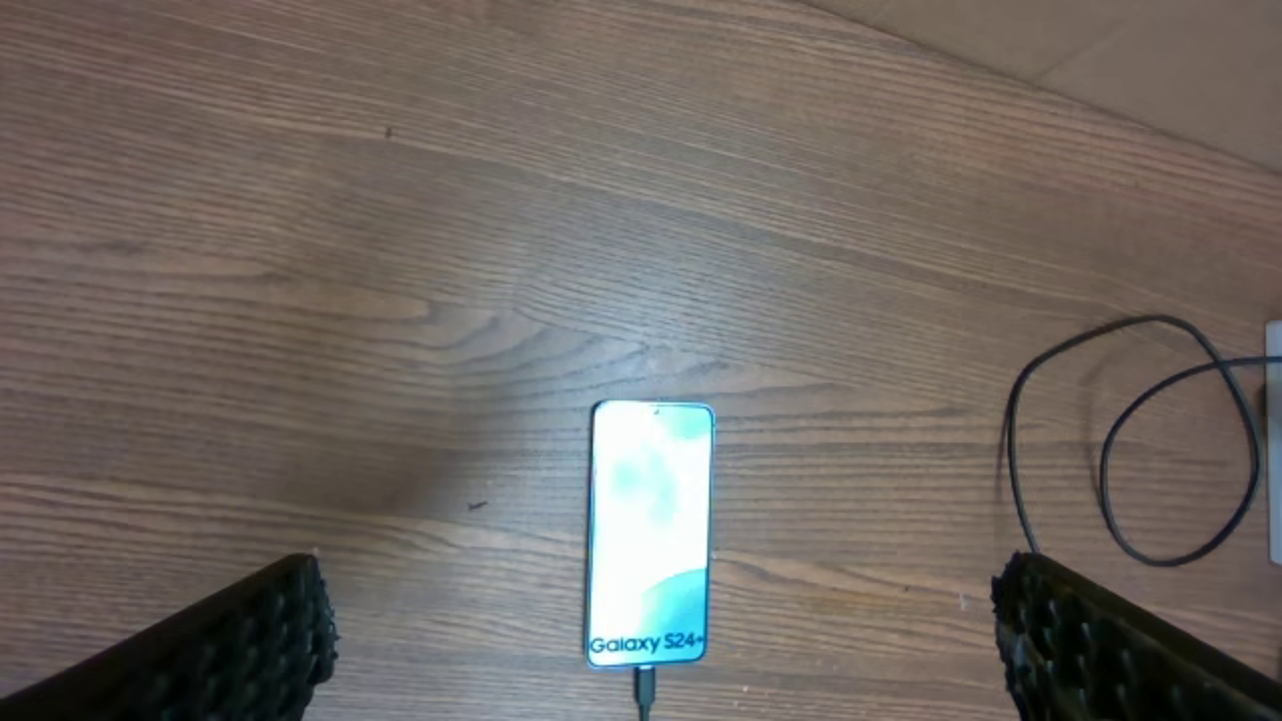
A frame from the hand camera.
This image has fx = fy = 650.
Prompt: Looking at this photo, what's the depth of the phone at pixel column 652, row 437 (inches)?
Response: Estimated at 15.4 in.

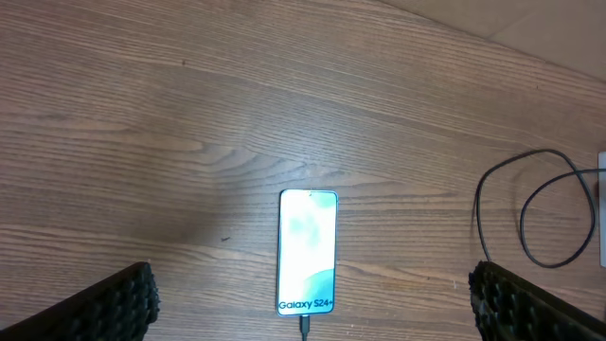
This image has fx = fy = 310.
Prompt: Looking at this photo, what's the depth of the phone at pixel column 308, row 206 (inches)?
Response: Estimated at 15.4 in.

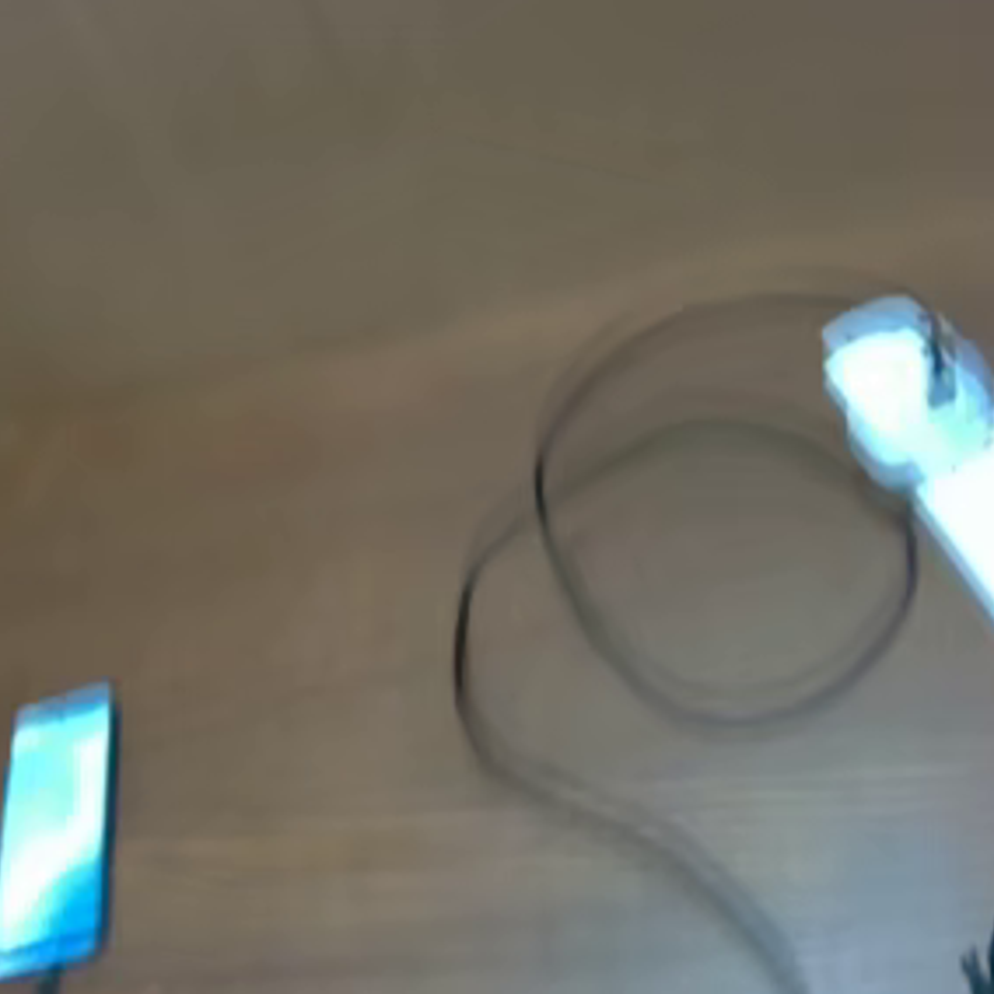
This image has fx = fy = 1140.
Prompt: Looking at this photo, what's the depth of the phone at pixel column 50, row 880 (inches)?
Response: Estimated at 26.0 in.

